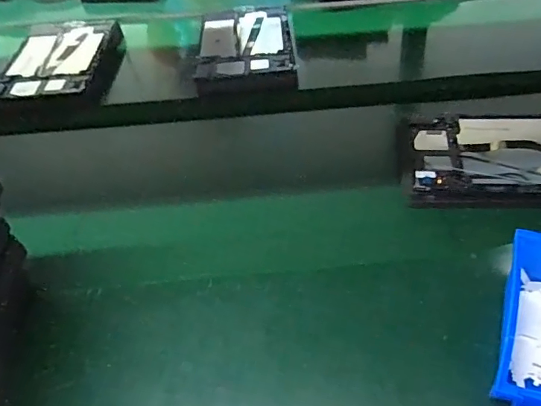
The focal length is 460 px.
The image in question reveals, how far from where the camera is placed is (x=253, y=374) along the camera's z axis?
15.61 inches

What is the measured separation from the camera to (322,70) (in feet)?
3.551

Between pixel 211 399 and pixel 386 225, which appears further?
pixel 386 225

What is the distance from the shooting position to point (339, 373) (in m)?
0.383

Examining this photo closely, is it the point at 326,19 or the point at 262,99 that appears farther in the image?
the point at 326,19

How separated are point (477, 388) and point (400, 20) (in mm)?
885

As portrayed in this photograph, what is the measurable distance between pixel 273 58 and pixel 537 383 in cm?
60.6

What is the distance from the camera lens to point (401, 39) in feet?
3.467

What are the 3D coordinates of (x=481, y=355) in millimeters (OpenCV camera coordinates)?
(182, 131, 371)

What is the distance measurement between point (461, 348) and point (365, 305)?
9.7 centimetres

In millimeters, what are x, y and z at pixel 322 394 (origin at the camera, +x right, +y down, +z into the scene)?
(44, 161, 371)

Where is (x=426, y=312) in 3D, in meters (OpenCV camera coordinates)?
(0.149, 0.104, 0.421)

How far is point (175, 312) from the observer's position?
455 millimetres

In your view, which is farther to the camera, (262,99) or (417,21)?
(417,21)

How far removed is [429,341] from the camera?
0.395 m

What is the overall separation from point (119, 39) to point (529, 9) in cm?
77.8

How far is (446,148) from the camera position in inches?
22.48

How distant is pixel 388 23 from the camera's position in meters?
1.043

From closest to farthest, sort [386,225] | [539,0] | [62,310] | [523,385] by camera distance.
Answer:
1. [523,385]
2. [62,310]
3. [386,225]
4. [539,0]

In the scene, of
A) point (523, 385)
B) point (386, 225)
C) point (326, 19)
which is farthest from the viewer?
point (326, 19)

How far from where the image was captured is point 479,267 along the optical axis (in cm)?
45.1

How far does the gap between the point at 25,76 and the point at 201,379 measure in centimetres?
63.2

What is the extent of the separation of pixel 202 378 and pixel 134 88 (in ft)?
3.271
